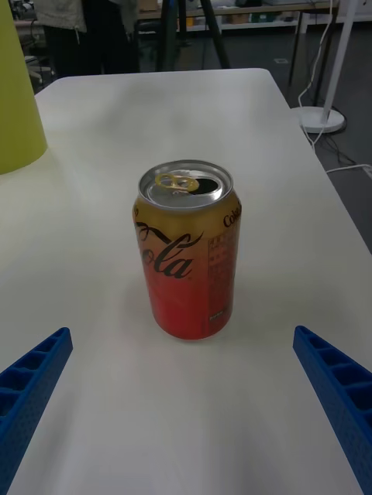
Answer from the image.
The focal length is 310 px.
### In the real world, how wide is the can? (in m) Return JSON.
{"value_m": 0.061}

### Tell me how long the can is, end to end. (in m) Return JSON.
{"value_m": 0.130}

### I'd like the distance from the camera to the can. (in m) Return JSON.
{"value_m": 0.169}

